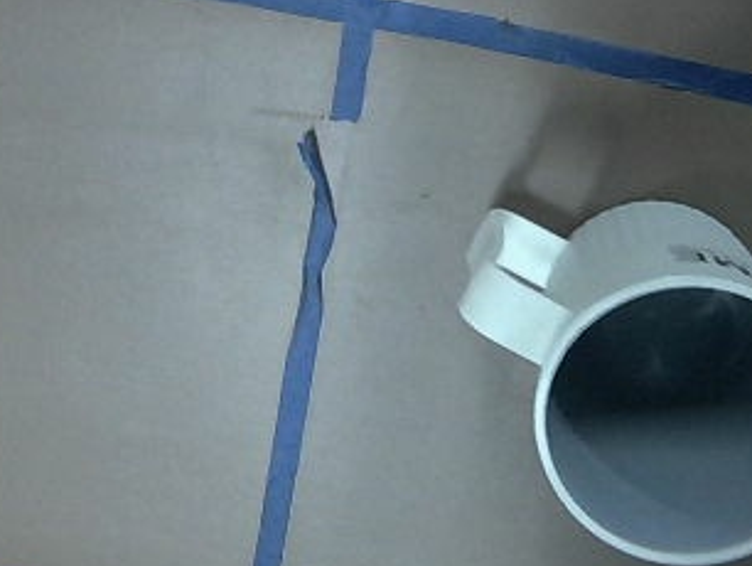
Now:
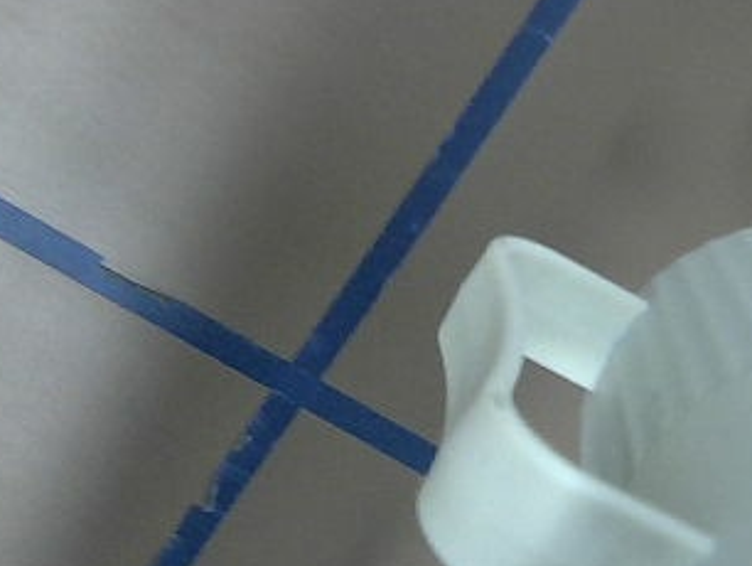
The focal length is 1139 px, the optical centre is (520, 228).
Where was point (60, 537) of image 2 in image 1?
out of view
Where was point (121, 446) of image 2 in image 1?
out of view
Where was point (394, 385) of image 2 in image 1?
out of view
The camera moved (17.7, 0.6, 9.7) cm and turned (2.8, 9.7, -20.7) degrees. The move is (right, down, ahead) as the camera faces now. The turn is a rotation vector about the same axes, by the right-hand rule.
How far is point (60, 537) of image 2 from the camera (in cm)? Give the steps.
Same point in image 1: out of view, so can't triangulate
Depth by eye ≈ 32.6 cm
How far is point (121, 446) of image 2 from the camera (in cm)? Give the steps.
Same point in image 1: out of view, so can't triangulate
Depth by eye ≈ 32.1 cm
